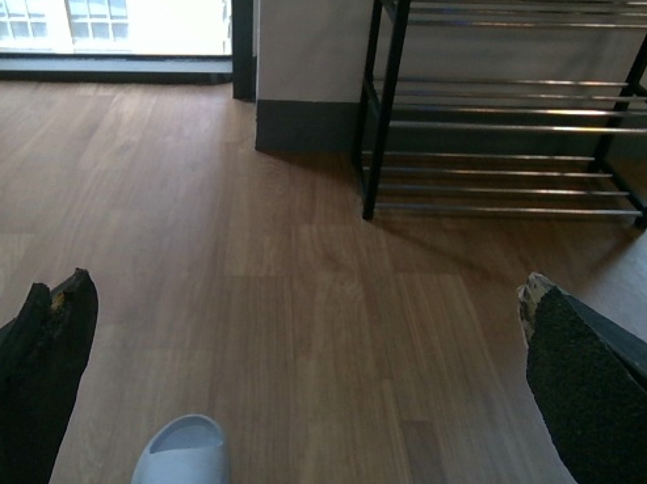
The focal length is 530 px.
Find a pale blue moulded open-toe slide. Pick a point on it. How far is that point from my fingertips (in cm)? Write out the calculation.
Where the fingertips would meet: at (302, 289), depth ≈ 10.2 cm
Pale blue moulded open-toe slide: at (185, 454), depth ≈ 54.8 cm
Forward = object depth - fingertip depth = 54.8 - 10.2 = 44.6 cm
Right of the fingertips ≈ -8.3 cm
Down from the fingertips ≈ 26.9 cm
Straight-line distance = sqrt(forward^2 + right^2 + down^2) = sqrt(44.6^2 + (-8.3)^2 + 26.9^2) = 52.7 cm
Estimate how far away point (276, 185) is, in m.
0.995
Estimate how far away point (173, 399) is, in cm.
62.8
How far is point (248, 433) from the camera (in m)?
0.593
